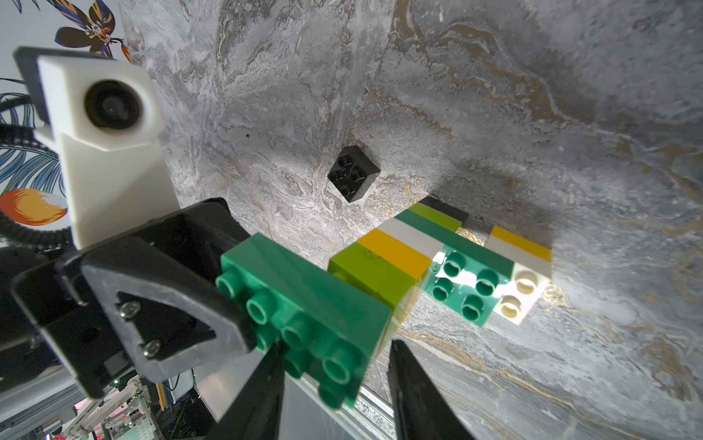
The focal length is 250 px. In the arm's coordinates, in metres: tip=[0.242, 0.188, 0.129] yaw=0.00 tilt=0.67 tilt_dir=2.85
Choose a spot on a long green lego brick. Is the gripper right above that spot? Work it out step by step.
Long green lego brick: at (306, 309)
Spot straight below the gripper: (342, 355)
Error right in the picture ≈ -0.004 m
Error up in the picture ≈ 0.026 m
Picture right, in the arm's axes = (cos(yaw), sin(yaw)) = (cos(0.00), sin(0.00)) = (1.000, 0.000)
Picture up, in the arm's axes = (-sin(yaw), cos(yaw)) = (0.000, 1.000)
Move = error right × picture right + error up × picture up = -0.004 × (1.000, 0.000) + 0.026 × (0.000, 1.000) = (-0.004, 0.026) m
New position = tip + move = (0.242, 0.188) + (-0.004, 0.026) = (0.238, 0.214) m
Distance to move = √((-0.004)² + 0.026²) = 0.026 m
Lined up (within 0.02 m)? 0.026 ≥ 0.02, so no
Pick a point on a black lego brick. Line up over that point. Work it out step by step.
Black lego brick: at (352, 175)
Spot straight below the gripper: (342, 355)
Error right in the picture ≈ -0.069 m (measured in the arm's xy plane; from this camera angle, the point appears right of the landing spot)
Error up in the picture ≈ 0.048 m
Picture right, in the arm's axes = (cos(yaw), sin(yaw)) = (cos(0.00), sin(0.00)) = (1.000, 0.000)
Picture up, in the arm's axes = (-sin(yaw), cos(yaw)) = (0.000, 1.000)
Move = error right × picture right + error up × picture up = -0.069 × (1.000, 0.000) + 0.048 × (0.000, 1.000) = (-0.069, 0.048) m
New position = tip + move = (0.242, 0.188) + (-0.069, 0.048) = (0.173, 0.236) m
Distance to move = √((-0.069)² + 0.048²) = 0.084 m
Lined up before moving (within 0.02 m)? 0.084 ≥ 0.02, so no
